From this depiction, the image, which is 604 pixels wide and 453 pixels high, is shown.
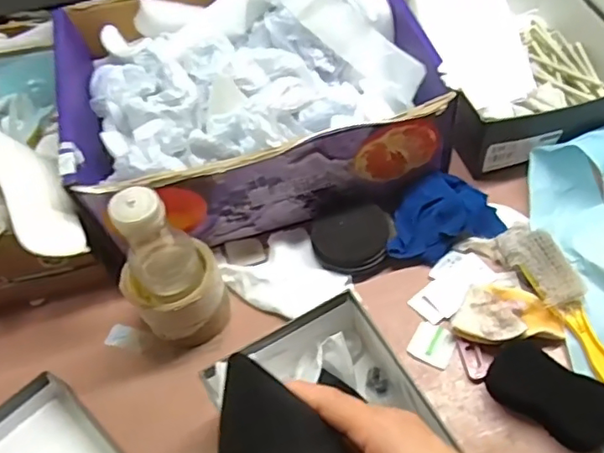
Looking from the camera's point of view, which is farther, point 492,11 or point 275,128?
point 492,11

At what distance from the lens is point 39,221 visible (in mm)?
583

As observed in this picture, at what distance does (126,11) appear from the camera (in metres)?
0.778

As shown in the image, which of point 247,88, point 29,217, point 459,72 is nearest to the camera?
point 29,217

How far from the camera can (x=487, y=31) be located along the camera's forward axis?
0.744 metres

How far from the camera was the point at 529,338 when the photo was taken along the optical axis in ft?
1.779

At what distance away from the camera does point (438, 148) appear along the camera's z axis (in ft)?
2.141

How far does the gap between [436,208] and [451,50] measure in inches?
9.57

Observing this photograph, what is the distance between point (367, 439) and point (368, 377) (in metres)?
0.270

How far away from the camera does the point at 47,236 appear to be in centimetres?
57.5

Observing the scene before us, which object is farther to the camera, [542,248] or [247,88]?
[247,88]

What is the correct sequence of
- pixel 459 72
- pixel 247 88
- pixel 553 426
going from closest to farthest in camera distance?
1. pixel 553 426
2. pixel 247 88
3. pixel 459 72

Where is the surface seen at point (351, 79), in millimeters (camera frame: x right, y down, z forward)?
(66, -181, 719)

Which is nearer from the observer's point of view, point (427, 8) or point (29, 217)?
point (29, 217)

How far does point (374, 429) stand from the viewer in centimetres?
29.8

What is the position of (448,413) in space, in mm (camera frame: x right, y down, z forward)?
(146, 186, 540)

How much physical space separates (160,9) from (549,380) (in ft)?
2.044

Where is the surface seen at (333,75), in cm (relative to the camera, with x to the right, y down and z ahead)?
(4.4, -18.3, 71.6)

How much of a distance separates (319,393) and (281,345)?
0.814 feet

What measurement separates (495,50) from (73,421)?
64.2cm

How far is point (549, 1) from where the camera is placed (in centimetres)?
84.5

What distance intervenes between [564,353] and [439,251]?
0.582ft

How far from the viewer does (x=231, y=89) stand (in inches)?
25.75
